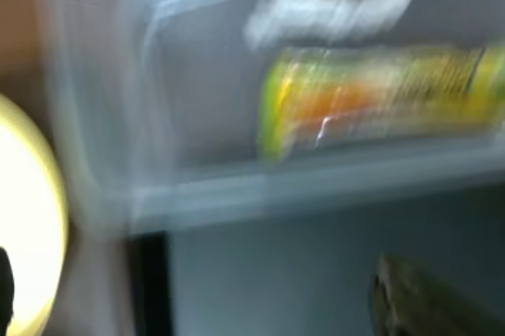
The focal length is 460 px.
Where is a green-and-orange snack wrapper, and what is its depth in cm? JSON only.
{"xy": [390, 97], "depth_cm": 24.3}
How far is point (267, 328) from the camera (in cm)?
28.3
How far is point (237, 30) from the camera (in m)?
0.289
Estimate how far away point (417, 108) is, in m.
0.243
